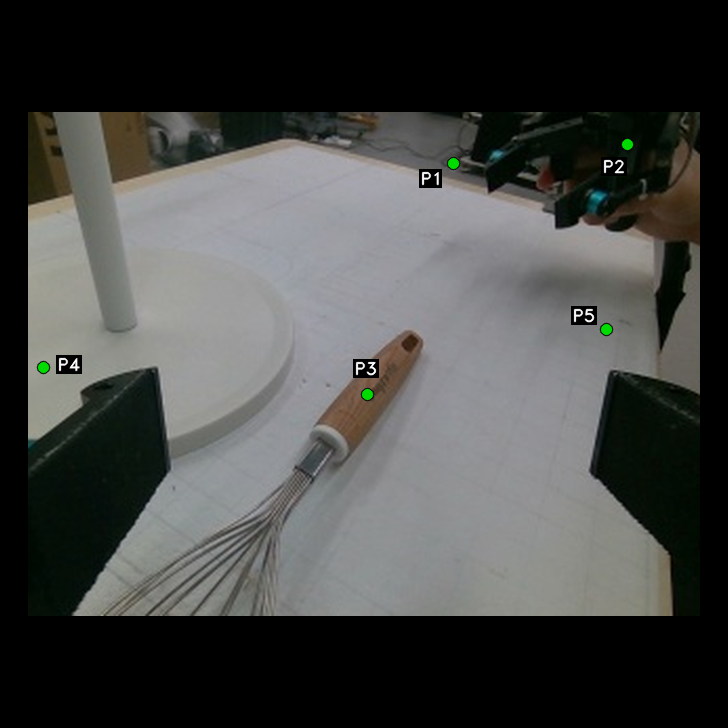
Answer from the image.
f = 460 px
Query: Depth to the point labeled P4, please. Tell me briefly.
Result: It's roughly 0.227m from the lens.
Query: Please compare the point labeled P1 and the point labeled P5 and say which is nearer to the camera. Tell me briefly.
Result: The closer one is the point labeled P5.
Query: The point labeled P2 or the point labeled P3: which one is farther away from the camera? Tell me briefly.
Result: It's the point labeled P2.
